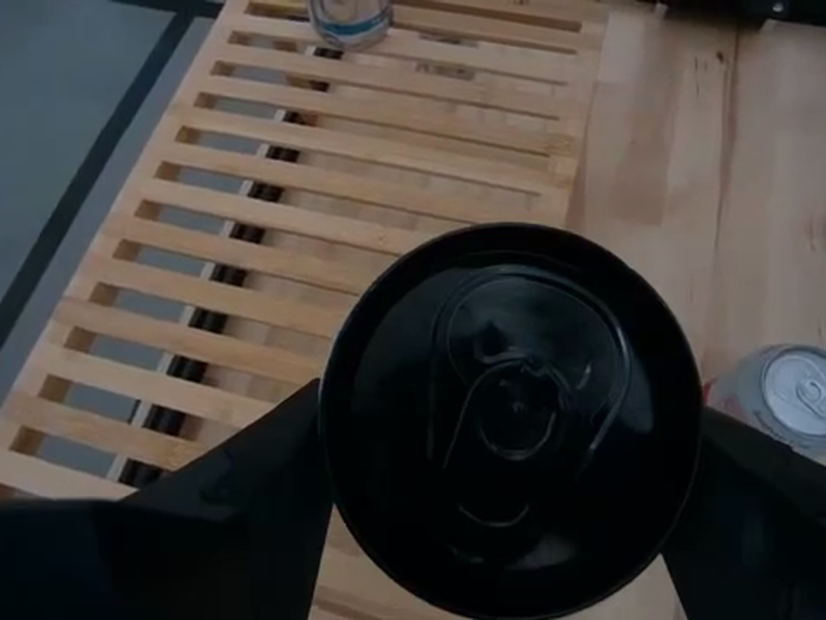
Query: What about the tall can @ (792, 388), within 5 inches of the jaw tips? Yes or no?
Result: No
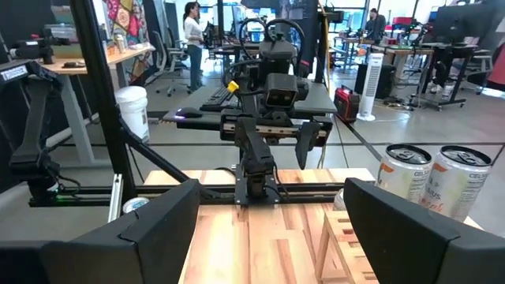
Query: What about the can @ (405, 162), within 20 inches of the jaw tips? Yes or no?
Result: Yes
